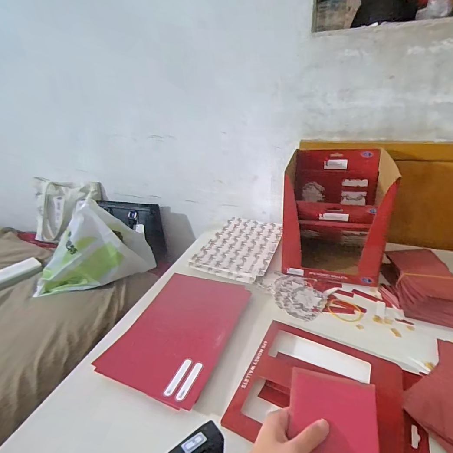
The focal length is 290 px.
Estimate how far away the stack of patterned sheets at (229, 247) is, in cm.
77.1
